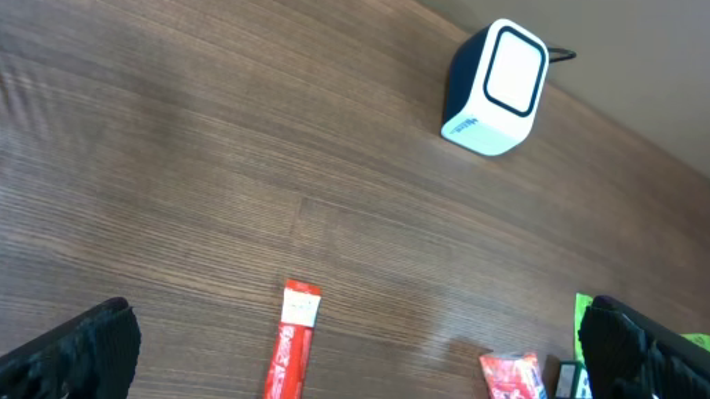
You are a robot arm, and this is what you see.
### How much should the end effector move right or left, up or down, and forward or back to get to the red packet at pixel [286, 376]?
5.8 cm left, 22.6 cm down and 16.5 cm forward in the gripper frame.

